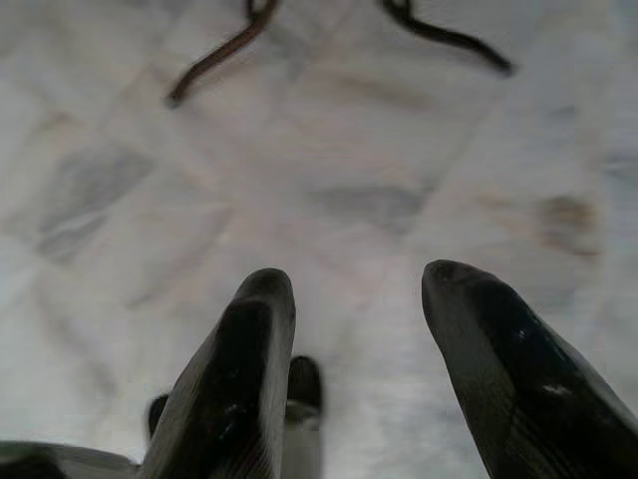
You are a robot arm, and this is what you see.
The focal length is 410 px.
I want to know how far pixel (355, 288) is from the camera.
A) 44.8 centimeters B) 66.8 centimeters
B
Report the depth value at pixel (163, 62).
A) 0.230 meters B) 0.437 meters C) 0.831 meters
C
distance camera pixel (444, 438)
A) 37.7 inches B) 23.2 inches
B
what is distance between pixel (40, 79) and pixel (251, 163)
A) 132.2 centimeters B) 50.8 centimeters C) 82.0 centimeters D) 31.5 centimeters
B
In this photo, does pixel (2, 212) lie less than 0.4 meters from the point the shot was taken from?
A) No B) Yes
A
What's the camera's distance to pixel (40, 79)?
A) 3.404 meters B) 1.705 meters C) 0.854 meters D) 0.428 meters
C
